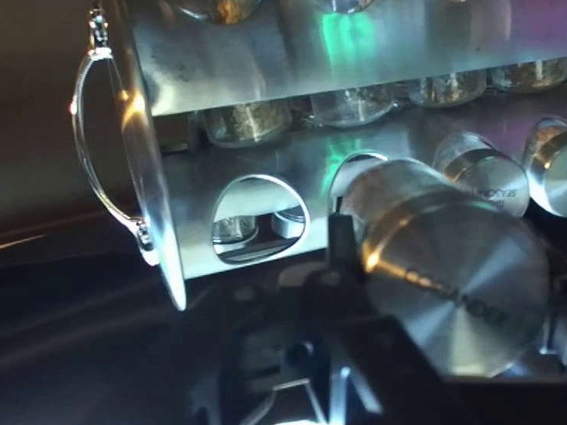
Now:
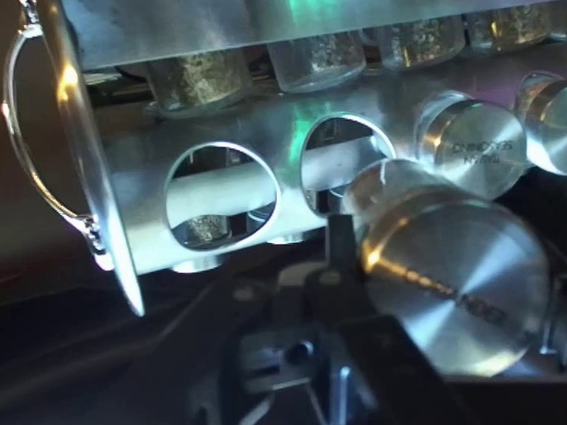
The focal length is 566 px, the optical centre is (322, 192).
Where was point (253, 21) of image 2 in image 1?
[298, 75]
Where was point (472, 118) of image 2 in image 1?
[484, 169]
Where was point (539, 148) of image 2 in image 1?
[541, 190]
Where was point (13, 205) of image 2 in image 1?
[49, 159]
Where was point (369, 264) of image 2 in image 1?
moved
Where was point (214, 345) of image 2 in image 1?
on the gripper
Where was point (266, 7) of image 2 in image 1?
[311, 60]
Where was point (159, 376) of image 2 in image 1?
on the gripper
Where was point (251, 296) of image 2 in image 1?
on the gripper
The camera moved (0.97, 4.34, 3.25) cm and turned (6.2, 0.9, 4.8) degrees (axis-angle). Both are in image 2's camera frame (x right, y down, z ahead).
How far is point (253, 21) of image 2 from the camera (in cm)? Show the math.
In image 1: (298, 75)
Lens distortion: small
With the camera's turn undone = (298, 75) rotated by (-6.2, -0.9, -4.8) degrees = (283, 140)
Shift in y = 140 - 21 = 119 px
Pixels from centre = 140 - 192 = -52 px
Depth = (focal length * move down - pixels from centre * move ahead) / shift = (566 * 4.34 - (-52) * 3.25) / 119 = (2456.44 - (-169)) / 119 = 2625.44 / 119 = 22.1 cm
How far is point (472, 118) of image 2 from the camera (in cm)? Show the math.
In image 1: (484, 169)
Lens distortion: small
With the camera's turn undone = (484, 169) rotated by (-6.2, -0.9, -4.8) degrees = (475, 217)
Shift in y = 217 - 118 = 99 px
Pixels from centre = 217 - 192 = 25 px
Depth = (focal length * move down - pixels from centre * move ahead) / shift = (566 * 4.34 - 25 * 3.25) / 99 = (2456.44 - 81.25) / 99 = 2375.19 / 99 = 24.0 cm
